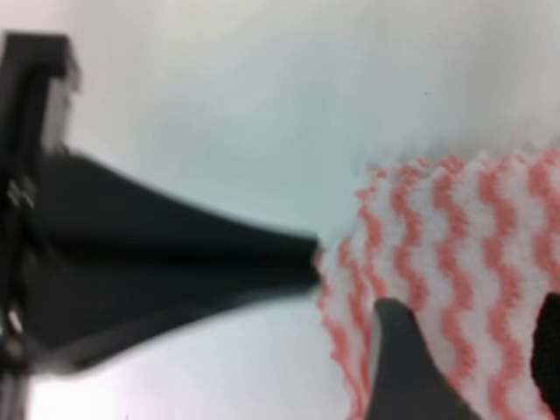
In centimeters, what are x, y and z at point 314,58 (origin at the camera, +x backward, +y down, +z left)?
(-22.0, -6.9, -1.8)

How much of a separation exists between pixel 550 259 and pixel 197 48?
17.5 cm

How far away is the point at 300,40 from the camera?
225mm

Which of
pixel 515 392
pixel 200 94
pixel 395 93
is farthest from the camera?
pixel 200 94

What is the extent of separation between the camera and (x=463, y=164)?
0.615 feet

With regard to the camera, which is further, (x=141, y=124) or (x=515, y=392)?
(x=141, y=124)

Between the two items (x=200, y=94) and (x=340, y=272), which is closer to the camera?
(x=340, y=272)

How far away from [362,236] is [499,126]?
0.198ft

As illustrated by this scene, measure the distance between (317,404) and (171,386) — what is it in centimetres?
7.1

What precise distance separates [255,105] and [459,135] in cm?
8.8

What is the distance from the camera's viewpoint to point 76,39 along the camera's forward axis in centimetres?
29.2

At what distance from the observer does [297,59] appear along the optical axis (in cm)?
22.4

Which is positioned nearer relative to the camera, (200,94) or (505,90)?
(505,90)

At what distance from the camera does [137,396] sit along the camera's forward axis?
0.249m

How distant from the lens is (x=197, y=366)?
0.234 metres

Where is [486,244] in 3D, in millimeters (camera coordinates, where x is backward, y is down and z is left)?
(-180, 6, -73)

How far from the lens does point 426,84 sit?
7.76 inches

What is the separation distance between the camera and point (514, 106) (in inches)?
7.16

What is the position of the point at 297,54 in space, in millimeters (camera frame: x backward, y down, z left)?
(-225, -72, -11)

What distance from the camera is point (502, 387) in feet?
0.566

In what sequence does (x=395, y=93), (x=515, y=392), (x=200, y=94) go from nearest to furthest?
(x=515, y=392), (x=395, y=93), (x=200, y=94)

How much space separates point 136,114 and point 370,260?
5.58 inches

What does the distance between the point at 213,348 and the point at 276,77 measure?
0.394 feet
